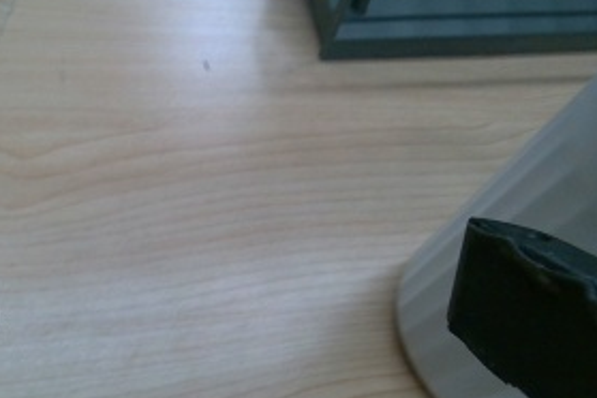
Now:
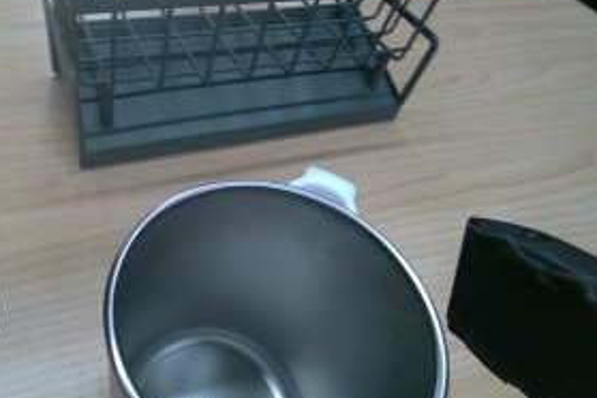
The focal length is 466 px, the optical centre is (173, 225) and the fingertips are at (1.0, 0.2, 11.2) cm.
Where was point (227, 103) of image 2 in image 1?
[492, 4]
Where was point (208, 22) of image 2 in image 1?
out of view
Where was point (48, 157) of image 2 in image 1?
[284, 43]
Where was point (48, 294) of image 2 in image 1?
[303, 182]
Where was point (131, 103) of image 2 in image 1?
out of view
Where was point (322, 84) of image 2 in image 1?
out of view
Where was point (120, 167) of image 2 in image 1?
[364, 64]
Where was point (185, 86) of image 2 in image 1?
out of view
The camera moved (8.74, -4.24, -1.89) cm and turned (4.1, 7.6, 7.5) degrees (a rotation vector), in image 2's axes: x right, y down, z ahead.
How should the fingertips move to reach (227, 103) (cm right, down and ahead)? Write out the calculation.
In image 1: (492, 4)
Lens distortion: small
Without the rotation = (492, 4) rotated by (-4.1, -7.6, -7.5) degrees = (375, 26)
Shift in x = 375 - 227 = 148 px
Pixels from centre = 375 - 173 = 202 px
Depth = (focal length * move right - pixels from centre * move ahead) / shift = (466 * 8.74 - 202 * (-1.89)) / 148 = (4072.84 - (-381.78)) / 148 = 4454.62 / 148 = 30.1 cm
Right of the camera = (x - centre x) * depth / focal length = (227 - 173) * 30.1 / 466 = 3.5 cm
Down from the camera = (y - centre y) * depth / focal length = (103 - 225) * 30.1 / 466 = -7.9 cm
Offset = (right, down, depth) - fingertips = (3.5, -7.9, 30.1) - (1.0, 0.2, 11.2) = (2.5, -8.1, 18.9) cm
If I closed now, would that point be between the fingertips? no
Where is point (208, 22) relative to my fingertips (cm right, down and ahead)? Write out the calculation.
In image 1: out of view, so can't triangulate
Depth by eye ≈ 33.1 cm
Right of the camera = (x - centre x) * depth / focal length = (208 - 173) * 33.1 / 466 = 2.5 cm
Down from the camera = (y - centre y) * depth / focal length = (22 - 225) * 33.1 / 466 = -14.4 cm
Offset = (right, down, depth) - fingertips = (2.5, -14.4, 33.1) - (1.0, 0.2, 11.2) = (1.5, -14.6, 21.9) cm
If I closed now, would that point be between the fingertips? no
